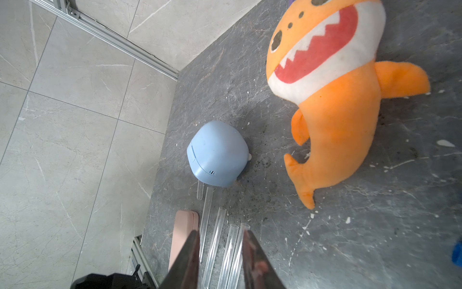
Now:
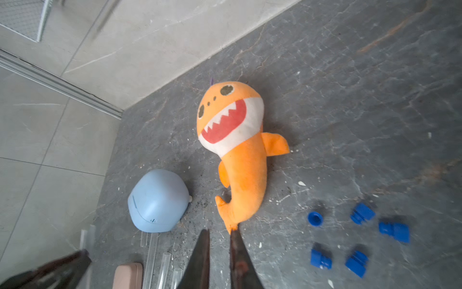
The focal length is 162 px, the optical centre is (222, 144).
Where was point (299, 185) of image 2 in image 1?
[438, 145]
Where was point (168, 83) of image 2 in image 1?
[225, 32]
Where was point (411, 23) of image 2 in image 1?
out of view
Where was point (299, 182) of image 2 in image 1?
[441, 141]
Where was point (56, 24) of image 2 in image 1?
out of view
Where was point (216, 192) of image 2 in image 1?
[283, 151]
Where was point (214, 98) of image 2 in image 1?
[301, 14]
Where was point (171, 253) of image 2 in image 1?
[226, 209]
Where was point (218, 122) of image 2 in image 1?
[305, 48]
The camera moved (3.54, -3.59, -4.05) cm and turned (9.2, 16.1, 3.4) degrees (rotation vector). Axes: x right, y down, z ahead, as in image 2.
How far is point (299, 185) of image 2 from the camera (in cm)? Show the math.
Match in image 1: (438, 145)
Lens distortion: small
Without the rotation = (438, 145) rotated by (-9.2, -16.1, -3.4) degrees = (346, 159)
Disparity in x = 346 - 299 = 47 px
Pixels from centre = 346 - 222 = 124 px
Depth = (focal length * move right - pixels from centre * move ahead) / disparity = (162 * 3.54 - 124 * (-4.05)) / 47 = (573.48 - (-502.2)) / 47 = 1075.68 / 47 = 22.9 cm
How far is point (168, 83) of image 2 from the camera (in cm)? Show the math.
Match in image 1: (225, 32)
Lens distortion: small, but non-square pixels can throw off triangulation
Depth by eye: about 55.7 cm
